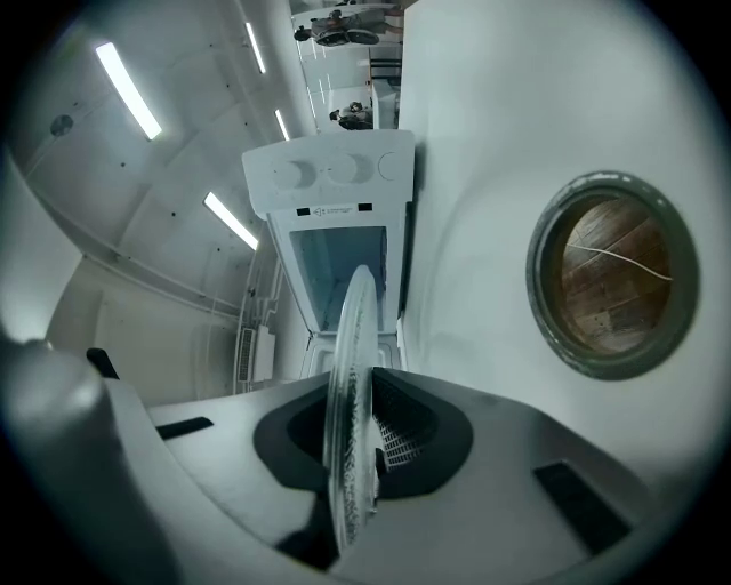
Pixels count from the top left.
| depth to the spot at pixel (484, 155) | 0.091 meters |
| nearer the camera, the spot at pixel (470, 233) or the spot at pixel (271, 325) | the spot at pixel (470, 233) |
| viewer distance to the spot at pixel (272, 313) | 3.631 meters |
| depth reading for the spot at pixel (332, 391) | 0.077 meters |
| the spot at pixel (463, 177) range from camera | 0.125 meters |
